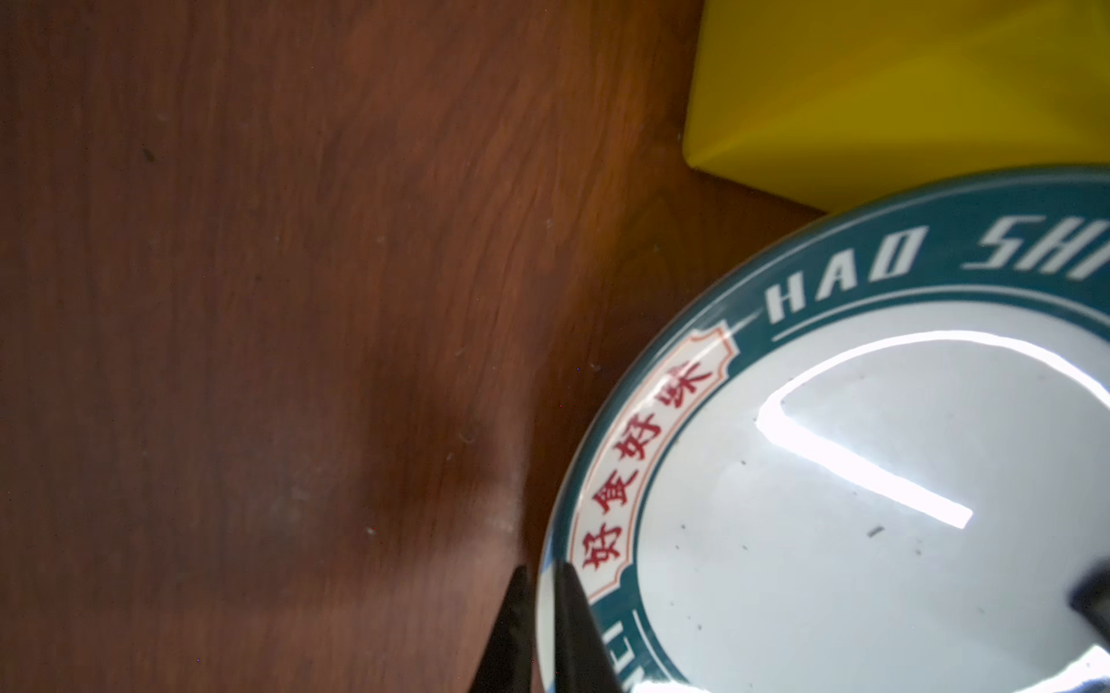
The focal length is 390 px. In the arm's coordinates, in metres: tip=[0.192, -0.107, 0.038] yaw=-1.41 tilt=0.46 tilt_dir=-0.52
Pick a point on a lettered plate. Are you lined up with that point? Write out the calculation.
Lettered plate: at (830, 515)
Going straight down, the gripper lands at: (512, 520)
Offset right in the picture ~ 0.094 m
Offset up in the picture ~ 0.002 m
Picture right, in the arm's axes = (cos(yaw), sin(yaw)) = (cos(-1.41), sin(-1.41)) = (0.160, -0.987)
Picture up, in the arm's axes = (-sin(yaw), cos(yaw)) = (0.987, 0.160)
Move = offset right * picture right + offset up * picture up = 0.094 * (0.160, -0.987) + 0.002 * (0.987, 0.160) = (0.017, -0.092) m
Target = tip + move = (0.192, -0.107) + (0.017, -0.092) = (0.209, -0.199) m
Length of the move = sqrt(0.017**2 + (-0.092)**2) = 0.094 m
Lined up (within 0.02 m)? 0.094 >= 0.02, so no
